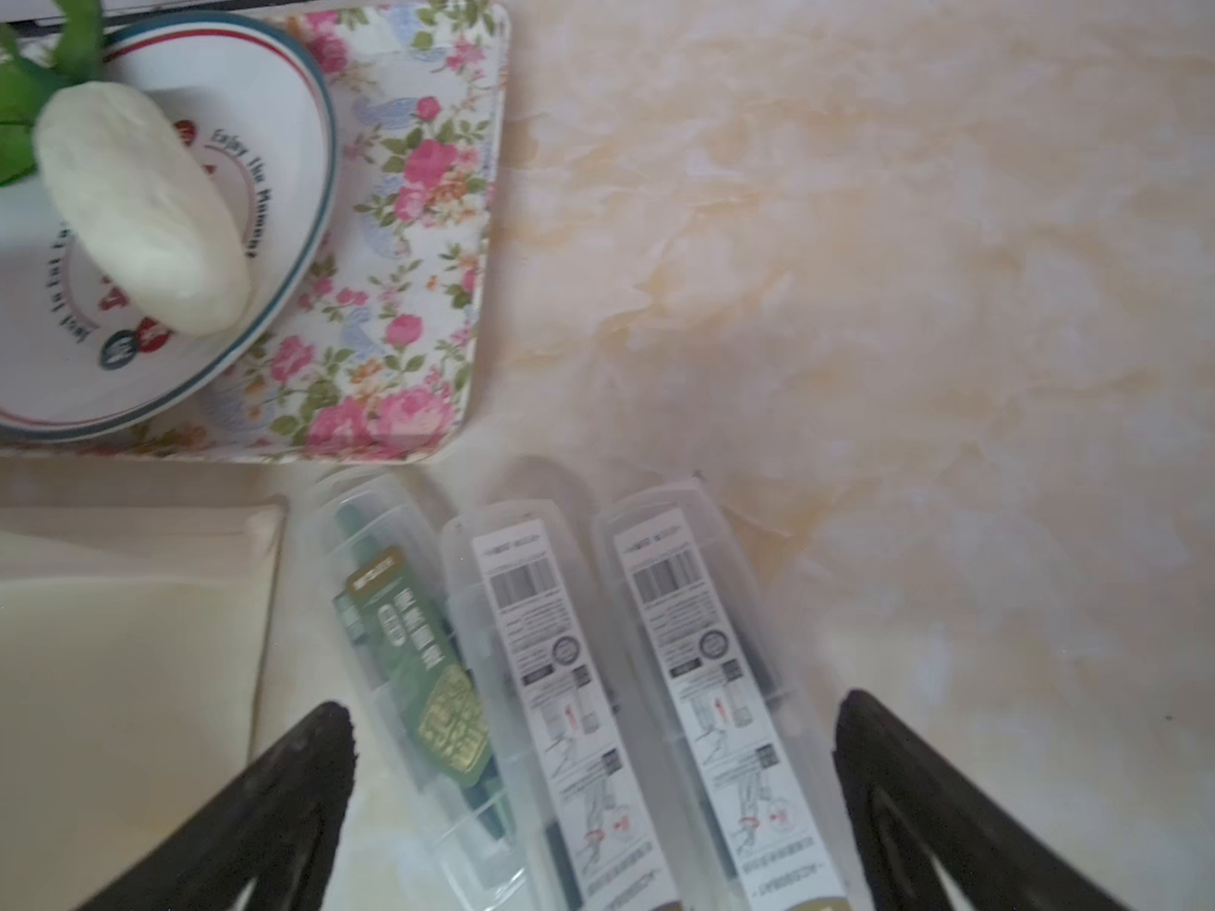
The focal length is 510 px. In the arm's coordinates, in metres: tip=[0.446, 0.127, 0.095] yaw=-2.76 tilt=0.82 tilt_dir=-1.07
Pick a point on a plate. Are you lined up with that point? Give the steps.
Plate: at (43, 355)
Where the gripper would land if lowered vertically: (623, 695)
Gap right in the picture ≈ -0.256 m
Gap up in the picture ≈ 0.121 m
Picture right, in the arm's axes = (cos(yaw), sin(yaw)) = (cos(-2.76), sin(-2.76)) = (-0.928, -0.372)
Picture up, in the arm's axes = (-sin(yaw), cos(yaw)) = (0.372, -0.928)
Move = gap right * picture right + gap up * picture up = -0.256 * (-0.928, -0.372) + 0.121 * (0.372, -0.928) = (0.283, -0.017) m
Target = tip + move = (0.446, 0.127) + (0.283, -0.017) = (0.729, 0.110) m
Distance to move = sqrt(0.283^2 + (-0.017)^2) = 0.284 m
Lined up (within 0.02 m)? 0.284 >= 0.02, so no
